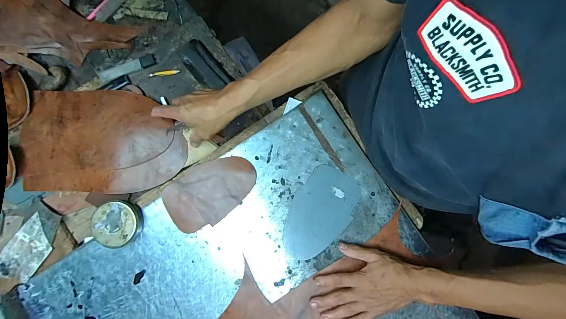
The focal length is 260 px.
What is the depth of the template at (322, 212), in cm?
46.0
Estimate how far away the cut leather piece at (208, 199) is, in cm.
46.5
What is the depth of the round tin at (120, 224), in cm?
45.1
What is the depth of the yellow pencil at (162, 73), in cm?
52.0
